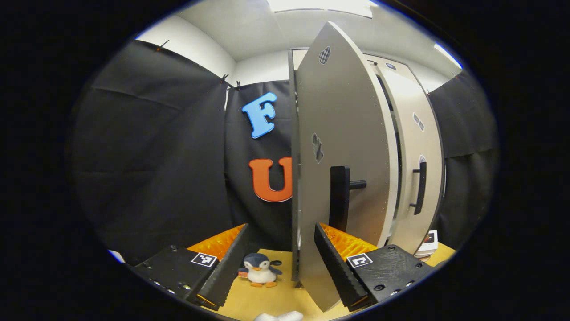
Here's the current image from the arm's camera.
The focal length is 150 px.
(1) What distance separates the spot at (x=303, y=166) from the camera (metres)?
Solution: 0.328 metres
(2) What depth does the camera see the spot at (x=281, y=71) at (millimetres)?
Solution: 1238 millimetres
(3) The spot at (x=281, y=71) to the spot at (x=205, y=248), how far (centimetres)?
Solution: 165.5 centimetres
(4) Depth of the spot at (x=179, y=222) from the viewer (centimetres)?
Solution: 50.4 centimetres
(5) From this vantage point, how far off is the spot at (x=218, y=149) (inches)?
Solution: 32.2 inches
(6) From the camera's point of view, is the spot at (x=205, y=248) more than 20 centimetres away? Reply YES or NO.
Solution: NO
